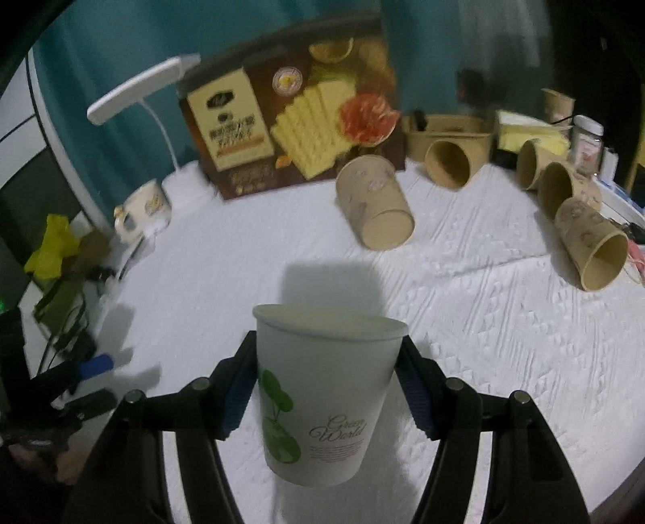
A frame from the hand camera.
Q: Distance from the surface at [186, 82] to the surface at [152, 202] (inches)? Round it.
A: approx. 11 in
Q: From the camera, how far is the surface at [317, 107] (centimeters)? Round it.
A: approx. 29 cm
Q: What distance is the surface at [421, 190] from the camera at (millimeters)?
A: approx. 305 mm
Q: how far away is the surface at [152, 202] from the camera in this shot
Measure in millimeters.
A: approx. 422 mm
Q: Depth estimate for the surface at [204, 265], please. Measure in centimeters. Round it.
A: approx. 30 cm
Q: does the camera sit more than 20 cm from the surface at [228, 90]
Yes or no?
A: yes
